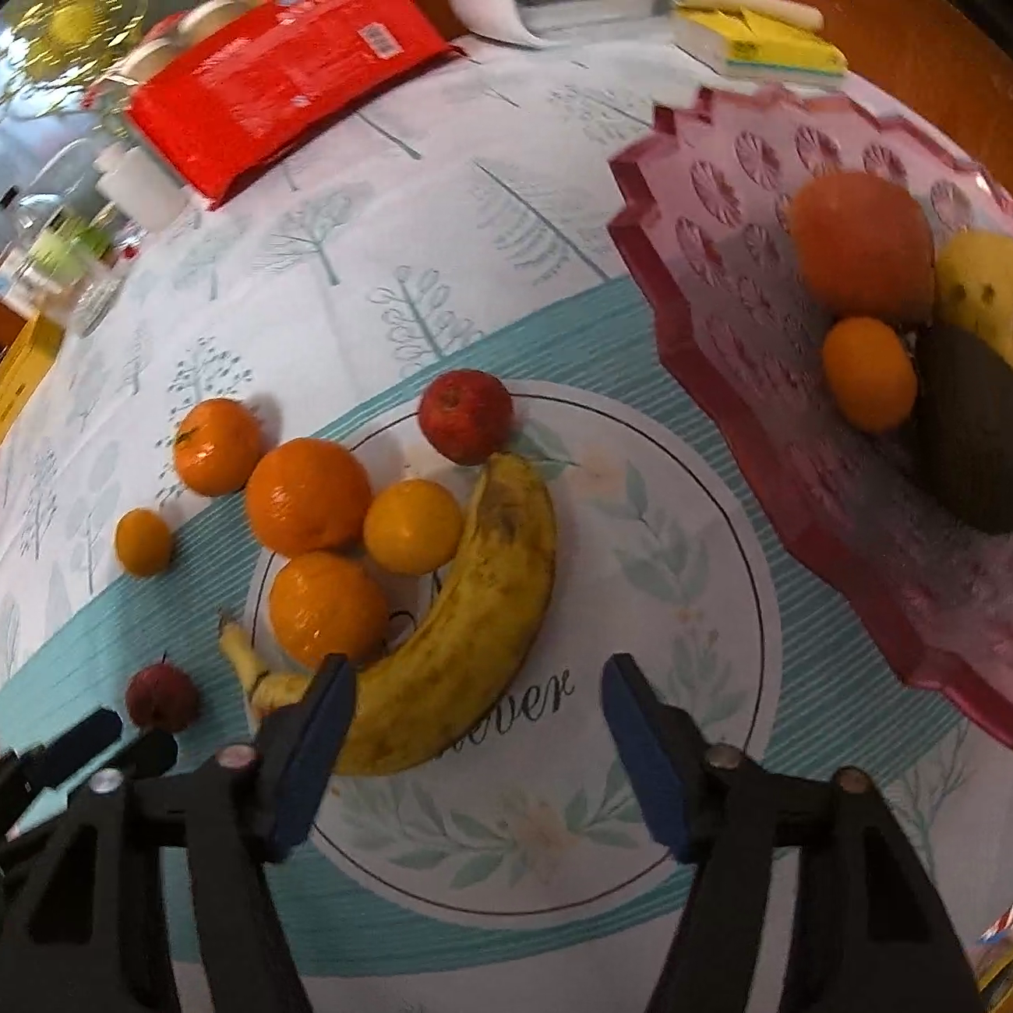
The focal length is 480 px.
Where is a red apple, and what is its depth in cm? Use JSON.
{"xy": [466, 416], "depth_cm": 15.1}
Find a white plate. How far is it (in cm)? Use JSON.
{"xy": [711, 545], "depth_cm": 14.5}
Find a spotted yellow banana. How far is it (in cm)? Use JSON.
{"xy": [478, 624], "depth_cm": 13.0}
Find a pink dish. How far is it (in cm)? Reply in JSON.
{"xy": [711, 256], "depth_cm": 12.7}
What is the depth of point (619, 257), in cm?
18.4
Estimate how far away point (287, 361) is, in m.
0.22
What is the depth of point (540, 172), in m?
0.21
